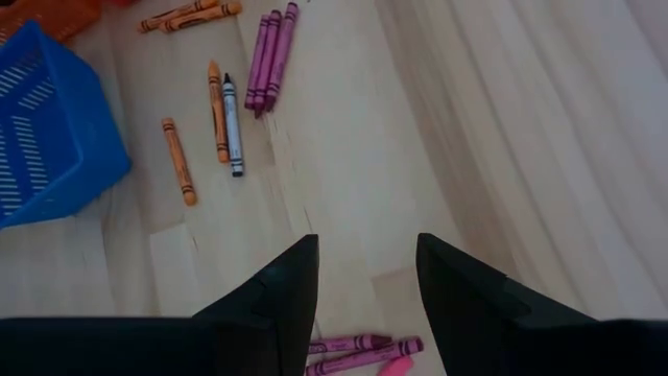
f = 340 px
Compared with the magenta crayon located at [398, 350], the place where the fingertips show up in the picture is higher.
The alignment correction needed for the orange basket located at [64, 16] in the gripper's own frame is 283 mm to the left and 99 mm up.
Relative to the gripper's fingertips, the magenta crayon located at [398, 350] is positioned 28 mm to the right, 118 mm down and 72 mm forward.
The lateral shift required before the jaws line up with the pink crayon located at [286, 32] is 52 mm to the left.
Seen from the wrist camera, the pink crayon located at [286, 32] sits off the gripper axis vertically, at 77 mm up.
